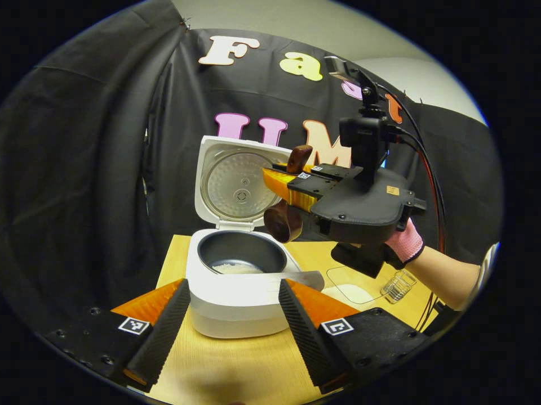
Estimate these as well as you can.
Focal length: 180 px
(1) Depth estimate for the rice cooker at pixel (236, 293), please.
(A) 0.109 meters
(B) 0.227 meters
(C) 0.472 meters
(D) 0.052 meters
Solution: (B) 0.227 meters
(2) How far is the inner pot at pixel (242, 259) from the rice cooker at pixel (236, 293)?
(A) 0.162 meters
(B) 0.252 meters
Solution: (B) 0.252 meters
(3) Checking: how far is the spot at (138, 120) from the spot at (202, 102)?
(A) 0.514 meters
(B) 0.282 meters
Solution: (B) 0.282 meters
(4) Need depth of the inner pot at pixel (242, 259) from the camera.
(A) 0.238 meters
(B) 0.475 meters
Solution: (B) 0.475 meters
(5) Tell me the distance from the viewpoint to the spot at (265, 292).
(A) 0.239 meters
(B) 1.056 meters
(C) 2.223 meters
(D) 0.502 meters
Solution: (A) 0.239 meters
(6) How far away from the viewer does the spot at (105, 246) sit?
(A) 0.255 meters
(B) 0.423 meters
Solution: (B) 0.423 meters
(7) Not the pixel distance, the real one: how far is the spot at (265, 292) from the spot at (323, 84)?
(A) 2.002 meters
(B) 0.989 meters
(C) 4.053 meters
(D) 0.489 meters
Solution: (B) 0.989 meters
